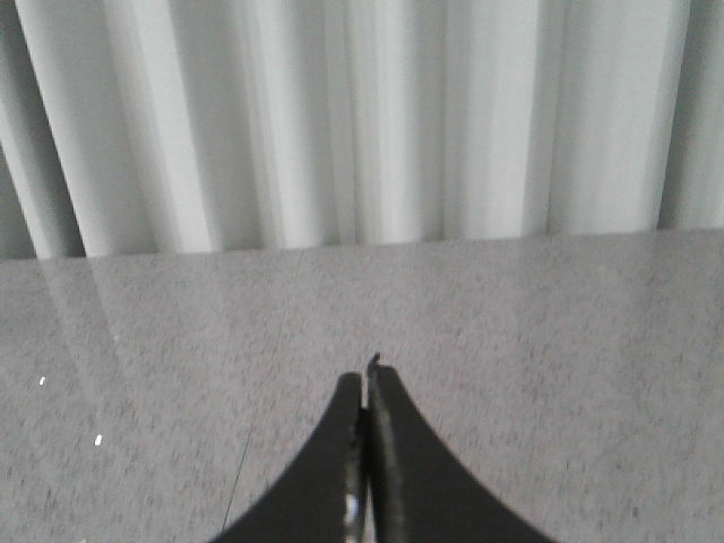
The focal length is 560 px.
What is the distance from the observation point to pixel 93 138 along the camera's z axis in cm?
66.3

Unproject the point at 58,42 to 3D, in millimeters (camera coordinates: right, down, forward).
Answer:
(-325, -234, 609)

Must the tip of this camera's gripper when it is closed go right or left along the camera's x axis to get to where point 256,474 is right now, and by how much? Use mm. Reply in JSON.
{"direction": "left", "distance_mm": 70}

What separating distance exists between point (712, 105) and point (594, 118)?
13.4cm

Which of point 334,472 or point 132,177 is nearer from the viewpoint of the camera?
point 334,472

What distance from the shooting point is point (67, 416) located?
432 millimetres

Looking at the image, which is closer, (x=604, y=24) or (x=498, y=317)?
(x=498, y=317)

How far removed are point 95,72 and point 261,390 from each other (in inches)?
17.00

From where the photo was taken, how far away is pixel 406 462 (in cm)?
7.9

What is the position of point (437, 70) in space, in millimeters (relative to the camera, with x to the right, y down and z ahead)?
(91, -217, 646)

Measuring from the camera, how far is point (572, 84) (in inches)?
26.12

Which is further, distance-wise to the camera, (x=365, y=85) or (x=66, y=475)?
(x=365, y=85)

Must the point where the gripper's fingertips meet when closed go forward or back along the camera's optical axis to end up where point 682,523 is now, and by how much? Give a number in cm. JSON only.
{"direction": "forward", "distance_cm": 20.0}

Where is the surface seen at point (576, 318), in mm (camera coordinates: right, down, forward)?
(203, 56, 520)

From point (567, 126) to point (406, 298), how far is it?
313 mm

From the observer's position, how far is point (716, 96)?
65.7cm

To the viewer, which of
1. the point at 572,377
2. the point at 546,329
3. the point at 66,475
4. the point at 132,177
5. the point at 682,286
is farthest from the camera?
the point at 132,177

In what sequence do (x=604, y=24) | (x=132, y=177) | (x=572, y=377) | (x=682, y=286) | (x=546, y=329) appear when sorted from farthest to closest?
(x=132, y=177), (x=604, y=24), (x=682, y=286), (x=546, y=329), (x=572, y=377)

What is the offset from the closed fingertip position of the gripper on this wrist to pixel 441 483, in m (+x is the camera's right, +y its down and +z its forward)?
(0.008, -0.003, -0.044)

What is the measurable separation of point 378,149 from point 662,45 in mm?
332

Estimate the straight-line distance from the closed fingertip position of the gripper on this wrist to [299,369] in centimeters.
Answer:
36.3

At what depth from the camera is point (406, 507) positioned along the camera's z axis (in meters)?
0.068

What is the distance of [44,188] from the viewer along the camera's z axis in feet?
2.246

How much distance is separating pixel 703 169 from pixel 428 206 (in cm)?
34.1

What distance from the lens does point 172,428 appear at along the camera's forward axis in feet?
1.353

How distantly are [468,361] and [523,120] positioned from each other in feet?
1.062

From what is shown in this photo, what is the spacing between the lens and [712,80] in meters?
0.652
